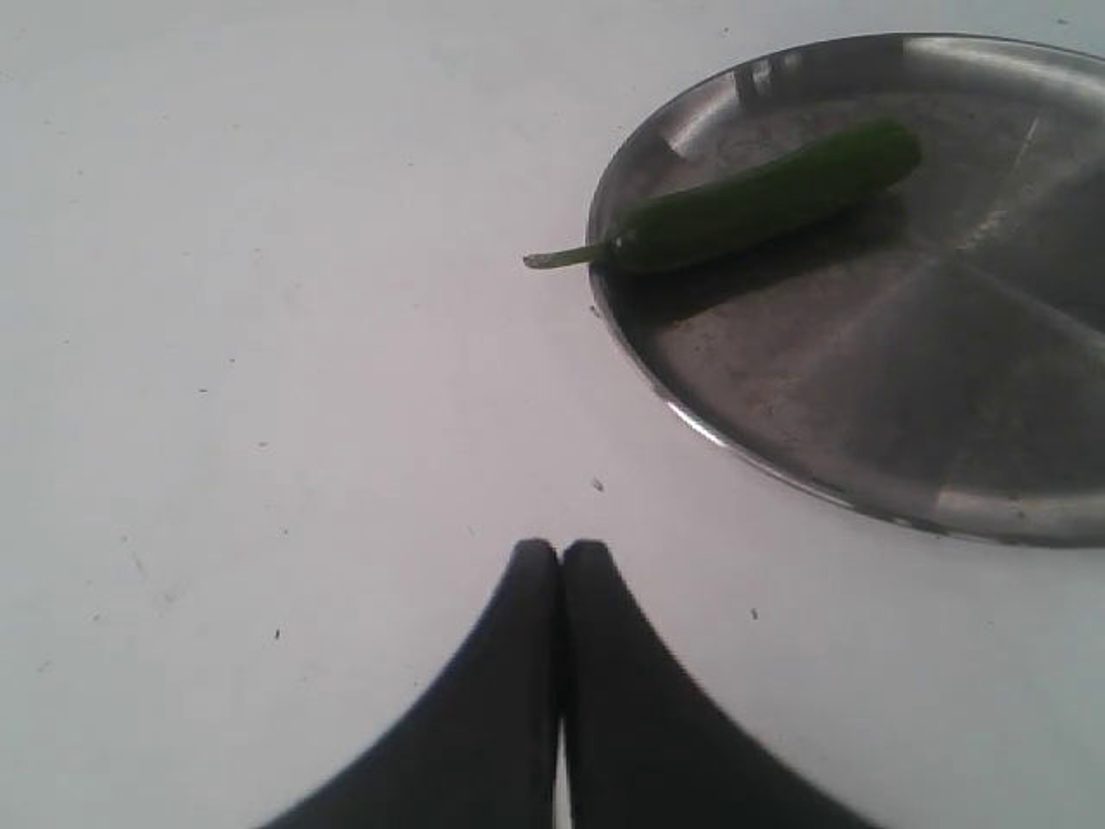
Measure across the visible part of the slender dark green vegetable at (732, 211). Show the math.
True size ≈ 12.5 cm
Opposite edges: (587, 264), (918, 145)
Size in pixels = √((918 − 587)² + (264 − 145)²) = 352 px
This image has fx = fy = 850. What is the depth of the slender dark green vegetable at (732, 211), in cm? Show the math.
Depth = focal length × true size / size in pixels = 850 × 12.5 / 352 = 30.2 cm
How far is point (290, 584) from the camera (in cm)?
23.5
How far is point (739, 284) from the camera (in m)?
0.30
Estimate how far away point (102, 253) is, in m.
0.35
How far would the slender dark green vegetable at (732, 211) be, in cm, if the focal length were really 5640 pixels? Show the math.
Depth = focal length × true size / size in pixels = 5640 × 12.5 / 352 = 200.3 cm
